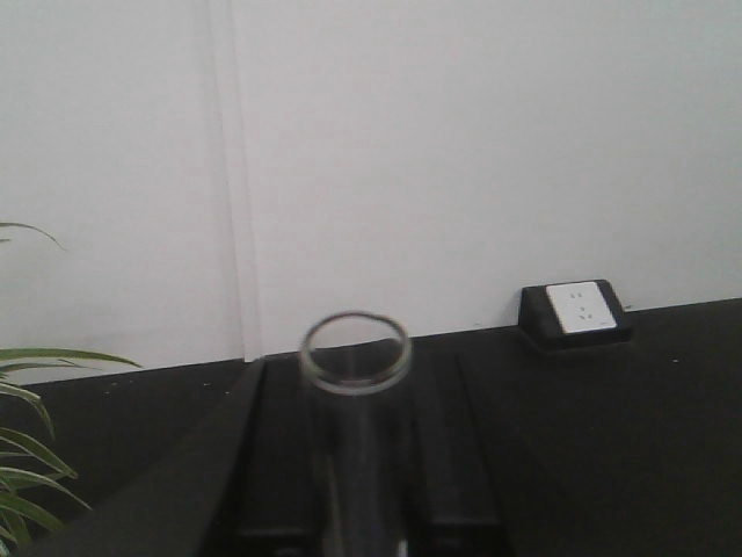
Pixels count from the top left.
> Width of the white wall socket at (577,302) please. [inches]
3.4 inches
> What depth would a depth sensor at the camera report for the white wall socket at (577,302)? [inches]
35.2 inches
